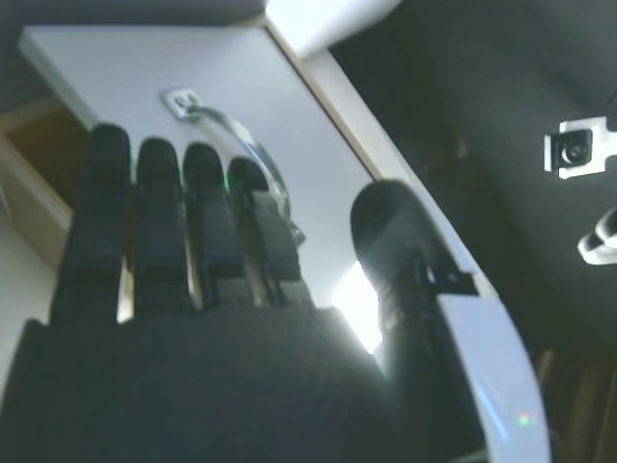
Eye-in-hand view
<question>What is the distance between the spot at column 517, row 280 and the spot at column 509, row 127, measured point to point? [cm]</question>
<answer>37.6 centimetres.</answer>
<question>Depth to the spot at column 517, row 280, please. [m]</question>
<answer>0.911 metres.</answer>
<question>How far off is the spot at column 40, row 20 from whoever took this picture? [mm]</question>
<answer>211 millimetres.</answer>
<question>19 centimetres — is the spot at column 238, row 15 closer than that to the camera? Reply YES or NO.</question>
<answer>NO.</answer>
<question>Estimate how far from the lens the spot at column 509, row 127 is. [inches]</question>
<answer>30.9 inches.</answer>
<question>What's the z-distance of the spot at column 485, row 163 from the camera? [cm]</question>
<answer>84.5 centimetres.</answer>
